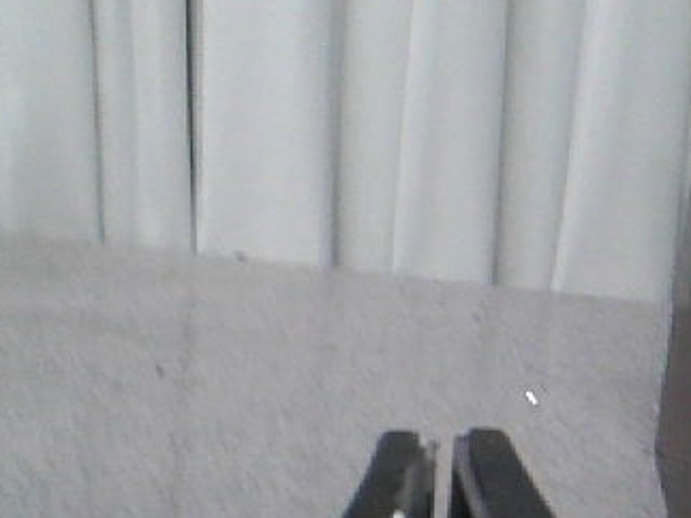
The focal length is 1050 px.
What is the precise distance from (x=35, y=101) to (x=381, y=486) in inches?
30.88

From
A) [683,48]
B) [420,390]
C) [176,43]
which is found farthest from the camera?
[176,43]

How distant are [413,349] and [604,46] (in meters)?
0.265

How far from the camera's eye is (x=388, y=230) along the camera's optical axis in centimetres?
82.7

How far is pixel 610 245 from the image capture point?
796mm

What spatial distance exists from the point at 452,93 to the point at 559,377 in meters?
0.241

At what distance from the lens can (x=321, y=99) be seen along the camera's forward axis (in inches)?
31.46

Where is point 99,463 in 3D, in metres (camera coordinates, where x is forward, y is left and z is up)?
(0.527, 0.116, -0.097)

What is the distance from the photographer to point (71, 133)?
32.96 inches

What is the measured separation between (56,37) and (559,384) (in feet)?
1.490

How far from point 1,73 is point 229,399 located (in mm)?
371

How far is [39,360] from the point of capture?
64.5 cm

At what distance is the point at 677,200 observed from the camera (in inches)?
30.54

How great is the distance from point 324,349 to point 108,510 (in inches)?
8.70

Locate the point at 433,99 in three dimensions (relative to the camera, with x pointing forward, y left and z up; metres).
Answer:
(0.779, -0.065, 0.119)

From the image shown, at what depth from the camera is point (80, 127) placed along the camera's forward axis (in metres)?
0.836

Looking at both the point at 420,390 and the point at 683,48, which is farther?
the point at 683,48

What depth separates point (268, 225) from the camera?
32.78 inches

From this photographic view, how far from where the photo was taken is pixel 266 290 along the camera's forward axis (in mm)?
782

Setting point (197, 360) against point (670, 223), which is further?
point (670, 223)

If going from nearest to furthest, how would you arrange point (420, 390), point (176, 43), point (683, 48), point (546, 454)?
point (546, 454)
point (420, 390)
point (683, 48)
point (176, 43)

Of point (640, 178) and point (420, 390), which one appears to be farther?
point (640, 178)

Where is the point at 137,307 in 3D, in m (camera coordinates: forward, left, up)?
(0.735, 0.139, -0.032)
